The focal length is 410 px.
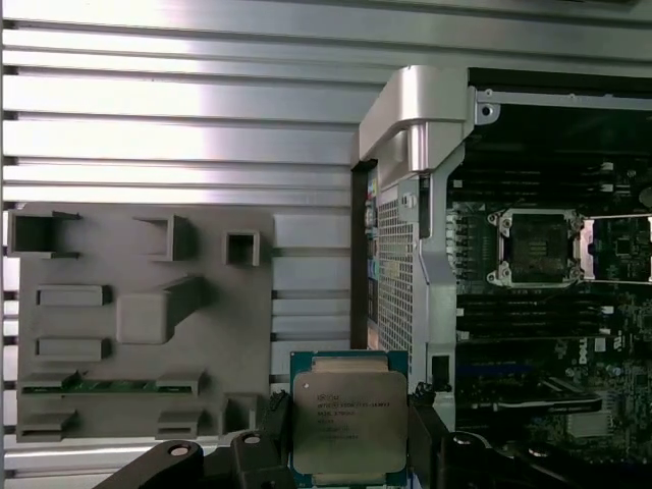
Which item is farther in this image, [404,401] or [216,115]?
[216,115]

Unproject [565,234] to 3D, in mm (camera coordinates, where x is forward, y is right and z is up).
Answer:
(385, 232, 15)

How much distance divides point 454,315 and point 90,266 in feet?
1.018

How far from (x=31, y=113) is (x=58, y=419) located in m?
0.268

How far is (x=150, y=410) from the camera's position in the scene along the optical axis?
362mm

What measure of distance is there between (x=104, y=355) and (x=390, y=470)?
297mm

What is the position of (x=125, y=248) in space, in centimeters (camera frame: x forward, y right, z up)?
(35.7, -17.7, 0.2)

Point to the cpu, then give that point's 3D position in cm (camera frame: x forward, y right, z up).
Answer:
(348,420), at (14.9, 0.9, -6.3)

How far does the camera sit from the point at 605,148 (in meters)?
0.363

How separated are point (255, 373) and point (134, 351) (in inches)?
4.29

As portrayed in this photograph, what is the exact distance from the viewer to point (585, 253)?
379 millimetres

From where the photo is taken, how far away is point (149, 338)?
226mm

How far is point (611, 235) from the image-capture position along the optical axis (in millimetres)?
394

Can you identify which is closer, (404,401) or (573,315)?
(404,401)

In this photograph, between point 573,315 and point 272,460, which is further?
point 573,315

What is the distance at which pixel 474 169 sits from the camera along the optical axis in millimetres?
375

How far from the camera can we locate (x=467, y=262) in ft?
1.233

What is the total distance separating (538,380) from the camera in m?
0.350
